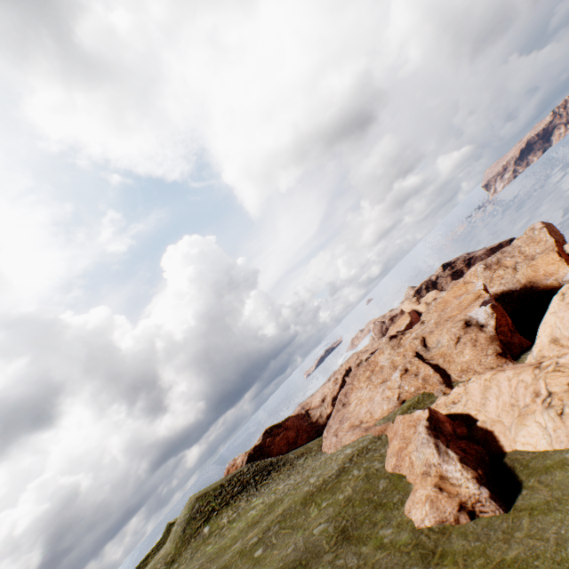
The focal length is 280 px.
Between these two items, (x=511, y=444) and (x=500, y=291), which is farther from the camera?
(x=500, y=291)

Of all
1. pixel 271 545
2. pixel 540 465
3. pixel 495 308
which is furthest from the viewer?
pixel 495 308

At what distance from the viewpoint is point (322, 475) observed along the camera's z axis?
30.0 m

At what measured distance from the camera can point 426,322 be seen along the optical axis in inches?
2205

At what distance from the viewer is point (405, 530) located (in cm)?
1541

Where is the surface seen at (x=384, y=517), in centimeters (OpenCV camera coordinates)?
(617, 1441, 1756)

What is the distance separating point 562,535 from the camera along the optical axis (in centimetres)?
1023

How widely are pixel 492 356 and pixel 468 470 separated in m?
21.4

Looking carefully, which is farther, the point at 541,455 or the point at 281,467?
the point at 281,467

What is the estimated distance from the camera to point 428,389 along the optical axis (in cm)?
3534

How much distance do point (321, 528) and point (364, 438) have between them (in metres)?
15.6

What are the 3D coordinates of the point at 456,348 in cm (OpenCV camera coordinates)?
(2258, 834, 3734)

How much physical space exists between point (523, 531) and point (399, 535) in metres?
6.19

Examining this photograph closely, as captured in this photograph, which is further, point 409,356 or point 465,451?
point 409,356

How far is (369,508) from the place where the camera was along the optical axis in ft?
63.7

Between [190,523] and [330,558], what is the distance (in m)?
34.7

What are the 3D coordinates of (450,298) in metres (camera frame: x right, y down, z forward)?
(31.02, 2.58, 53.22)

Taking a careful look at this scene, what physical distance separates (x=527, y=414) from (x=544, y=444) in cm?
199

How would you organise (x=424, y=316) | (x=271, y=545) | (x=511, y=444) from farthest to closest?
1. (x=424, y=316)
2. (x=271, y=545)
3. (x=511, y=444)

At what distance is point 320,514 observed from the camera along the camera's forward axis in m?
22.4

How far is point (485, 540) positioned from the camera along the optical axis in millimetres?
12227

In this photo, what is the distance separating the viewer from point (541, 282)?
49.4 metres

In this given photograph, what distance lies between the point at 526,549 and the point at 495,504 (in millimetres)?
3193
